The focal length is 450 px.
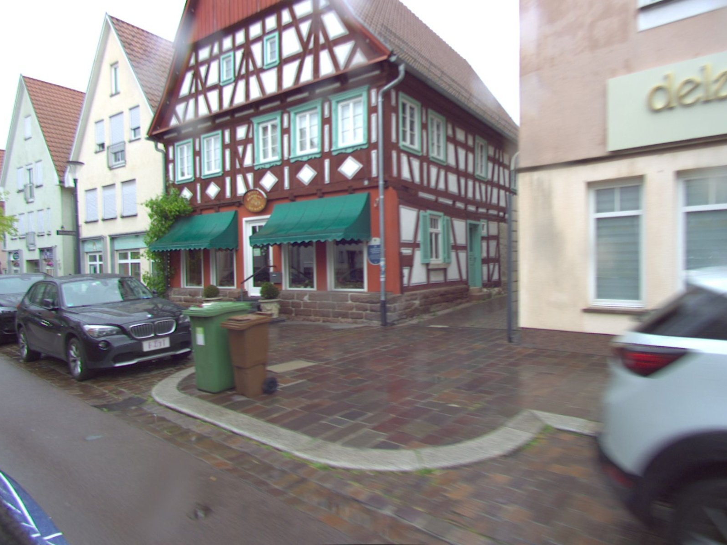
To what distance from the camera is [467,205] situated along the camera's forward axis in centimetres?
1412

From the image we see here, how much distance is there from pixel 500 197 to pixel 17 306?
569 inches

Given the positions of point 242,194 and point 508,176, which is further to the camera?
point 508,176

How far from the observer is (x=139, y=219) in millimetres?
18382

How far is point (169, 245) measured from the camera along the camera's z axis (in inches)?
555

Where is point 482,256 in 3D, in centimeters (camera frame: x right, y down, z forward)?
(402, -52, 1515)

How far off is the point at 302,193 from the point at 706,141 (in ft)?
28.6

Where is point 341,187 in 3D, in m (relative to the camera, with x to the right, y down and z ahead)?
(-0.53, -2.03, 11.22)

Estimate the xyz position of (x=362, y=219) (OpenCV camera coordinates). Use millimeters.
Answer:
(-4, -1222, 10643)

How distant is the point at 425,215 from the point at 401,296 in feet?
7.73

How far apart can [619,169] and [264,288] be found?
27.8 ft

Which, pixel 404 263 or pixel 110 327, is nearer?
pixel 110 327

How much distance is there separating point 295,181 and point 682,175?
8792mm

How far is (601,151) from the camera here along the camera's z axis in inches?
258

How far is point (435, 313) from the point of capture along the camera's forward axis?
11.6 m

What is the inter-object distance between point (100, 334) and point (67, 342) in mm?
696

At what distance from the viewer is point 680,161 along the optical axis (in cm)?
586

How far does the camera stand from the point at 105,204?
20.0 meters

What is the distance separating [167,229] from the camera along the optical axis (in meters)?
15.4

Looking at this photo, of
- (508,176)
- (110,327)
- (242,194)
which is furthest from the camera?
(508,176)

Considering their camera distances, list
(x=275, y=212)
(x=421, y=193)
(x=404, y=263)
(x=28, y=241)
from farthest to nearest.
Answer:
(x=28, y=241) → (x=275, y=212) → (x=421, y=193) → (x=404, y=263)

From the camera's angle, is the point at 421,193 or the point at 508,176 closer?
the point at 421,193

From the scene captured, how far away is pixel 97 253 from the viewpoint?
20729 millimetres
